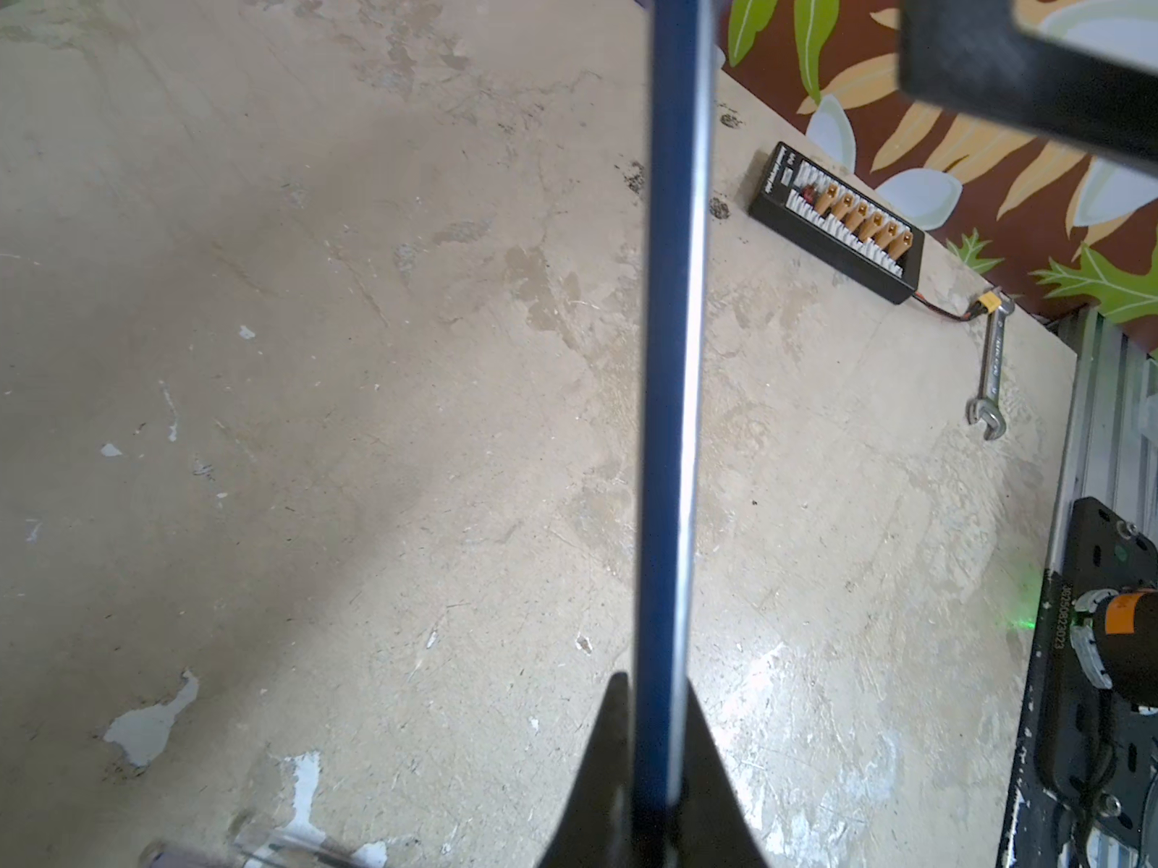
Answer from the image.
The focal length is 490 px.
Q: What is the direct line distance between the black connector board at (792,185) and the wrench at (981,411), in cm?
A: Around 21.8cm
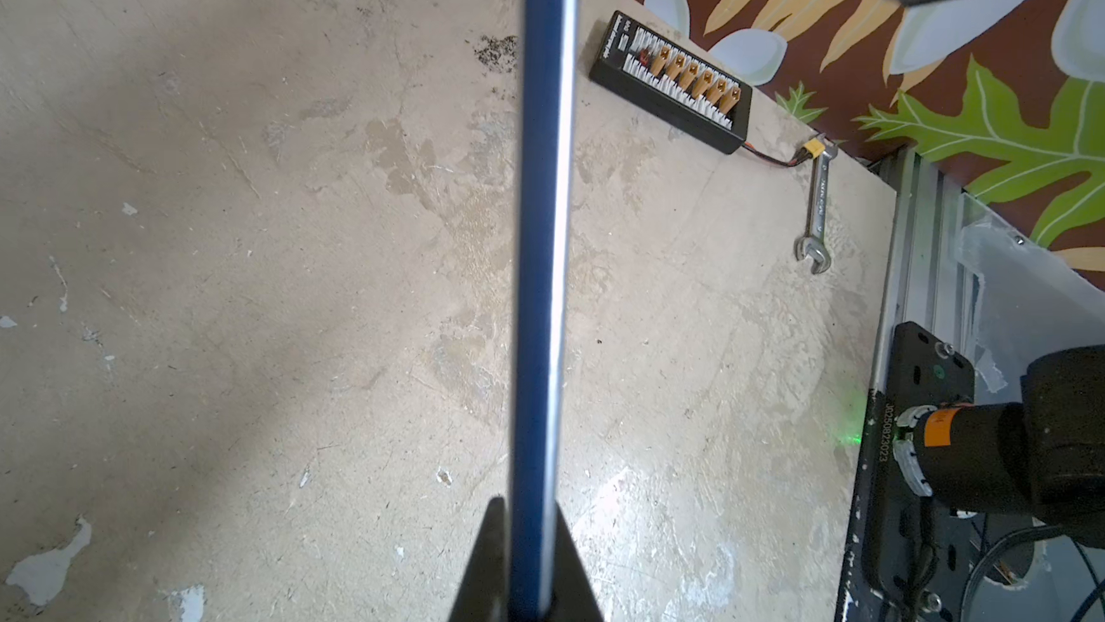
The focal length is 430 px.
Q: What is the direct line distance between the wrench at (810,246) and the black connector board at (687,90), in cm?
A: Around 16.2cm
